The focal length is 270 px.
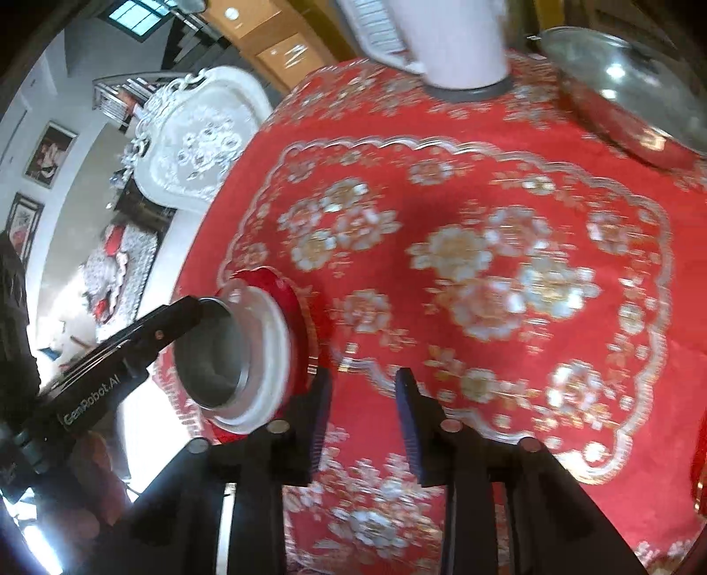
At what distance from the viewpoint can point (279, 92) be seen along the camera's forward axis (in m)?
1.004

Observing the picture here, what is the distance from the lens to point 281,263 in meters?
0.334

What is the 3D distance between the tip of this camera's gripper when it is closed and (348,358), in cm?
13.1

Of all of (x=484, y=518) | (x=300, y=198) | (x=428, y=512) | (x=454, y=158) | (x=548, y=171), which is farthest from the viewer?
(x=300, y=198)

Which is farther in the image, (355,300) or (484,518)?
(355,300)

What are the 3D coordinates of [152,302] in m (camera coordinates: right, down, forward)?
(-2.313, -0.023, 2.370)

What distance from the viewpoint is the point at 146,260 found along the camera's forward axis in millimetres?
2509

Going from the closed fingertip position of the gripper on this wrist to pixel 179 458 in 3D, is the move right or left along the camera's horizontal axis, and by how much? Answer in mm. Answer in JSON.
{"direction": "left", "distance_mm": 57}

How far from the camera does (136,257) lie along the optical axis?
2.383 metres

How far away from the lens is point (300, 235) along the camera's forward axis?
330mm

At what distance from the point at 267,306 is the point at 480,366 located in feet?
0.631

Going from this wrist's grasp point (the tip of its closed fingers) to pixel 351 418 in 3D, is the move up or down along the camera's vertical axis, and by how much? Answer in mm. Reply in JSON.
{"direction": "down", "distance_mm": 71}

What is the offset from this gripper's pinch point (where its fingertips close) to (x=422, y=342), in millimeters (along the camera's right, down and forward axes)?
(52, -4, 101)

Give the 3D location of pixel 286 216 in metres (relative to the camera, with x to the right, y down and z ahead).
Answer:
(-0.102, -0.121, 0.354)

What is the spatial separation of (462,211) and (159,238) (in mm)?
3573

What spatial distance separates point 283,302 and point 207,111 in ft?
2.490

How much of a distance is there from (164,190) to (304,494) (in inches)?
35.57

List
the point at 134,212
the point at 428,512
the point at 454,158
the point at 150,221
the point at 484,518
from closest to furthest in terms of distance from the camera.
the point at 484,518 → the point at 428,512 → the point at 454,158 → the point at 134,212 → the point at 150,221

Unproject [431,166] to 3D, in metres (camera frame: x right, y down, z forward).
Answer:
(0.079, -0.153, 0.269)

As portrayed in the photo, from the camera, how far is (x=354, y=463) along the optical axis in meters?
0.229

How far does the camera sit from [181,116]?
0.530 metres

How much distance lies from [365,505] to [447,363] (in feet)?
0.525

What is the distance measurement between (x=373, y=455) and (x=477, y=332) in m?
0.144

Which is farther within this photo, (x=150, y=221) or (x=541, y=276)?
(x=150, y=221)

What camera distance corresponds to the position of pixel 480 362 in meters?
0.204

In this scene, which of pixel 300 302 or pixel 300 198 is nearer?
pixel 300 302

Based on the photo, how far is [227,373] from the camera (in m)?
0.237
